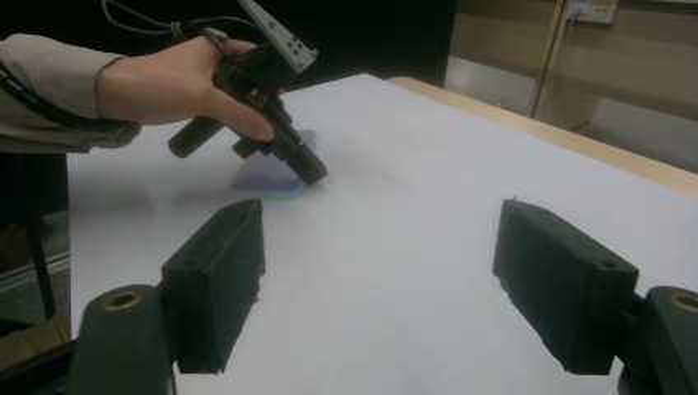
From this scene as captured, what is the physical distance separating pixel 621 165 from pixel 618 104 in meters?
2.20

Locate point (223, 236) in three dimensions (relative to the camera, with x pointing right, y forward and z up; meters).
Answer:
(-0.028, 0.079, -0.008)

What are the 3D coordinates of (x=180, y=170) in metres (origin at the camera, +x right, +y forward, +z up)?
(-0.195, 0.413, 0.032)

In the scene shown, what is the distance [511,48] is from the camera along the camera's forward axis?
1655mm

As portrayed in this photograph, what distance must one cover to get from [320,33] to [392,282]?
1034mm

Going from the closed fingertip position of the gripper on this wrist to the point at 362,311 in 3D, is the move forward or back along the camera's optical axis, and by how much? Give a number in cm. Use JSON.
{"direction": "forward", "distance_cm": 13.2}

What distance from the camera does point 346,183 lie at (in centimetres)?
37.9

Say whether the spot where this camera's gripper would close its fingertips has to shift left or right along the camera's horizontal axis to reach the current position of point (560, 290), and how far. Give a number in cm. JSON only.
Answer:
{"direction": "right", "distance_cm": 3.7}

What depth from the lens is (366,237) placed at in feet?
1.01

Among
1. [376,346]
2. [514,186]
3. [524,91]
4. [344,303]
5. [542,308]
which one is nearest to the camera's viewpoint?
[542,308]

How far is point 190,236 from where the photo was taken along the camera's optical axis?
1.040 feet

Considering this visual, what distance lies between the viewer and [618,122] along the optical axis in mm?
1951

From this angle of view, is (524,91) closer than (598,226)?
No

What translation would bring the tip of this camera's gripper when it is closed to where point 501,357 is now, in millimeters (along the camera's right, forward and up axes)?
(82, 101, -90)

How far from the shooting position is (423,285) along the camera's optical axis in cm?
26.1

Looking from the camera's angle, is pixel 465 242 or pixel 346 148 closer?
pixel 465 242

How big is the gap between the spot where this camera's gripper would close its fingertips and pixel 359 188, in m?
0.26

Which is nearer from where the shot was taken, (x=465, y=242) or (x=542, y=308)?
(x=542, y=308)

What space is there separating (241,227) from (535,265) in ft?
0.23

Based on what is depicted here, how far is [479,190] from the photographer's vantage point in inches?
14.22

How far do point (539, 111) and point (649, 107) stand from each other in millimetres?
418

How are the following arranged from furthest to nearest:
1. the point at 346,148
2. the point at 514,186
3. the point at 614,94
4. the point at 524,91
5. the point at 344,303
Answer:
1. the point at 524,91
2. the point at 614,94
3. the point at 346,148
4. the point at 514,186
5. the point at 344,303

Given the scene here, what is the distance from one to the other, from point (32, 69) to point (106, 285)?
16.5 centimetres

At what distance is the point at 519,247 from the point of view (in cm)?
9.2

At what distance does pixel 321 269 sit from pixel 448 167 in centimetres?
20.0

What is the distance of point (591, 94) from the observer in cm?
147.2

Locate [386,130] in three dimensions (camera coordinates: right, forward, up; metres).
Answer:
(0.050, 0.482, 0.090)
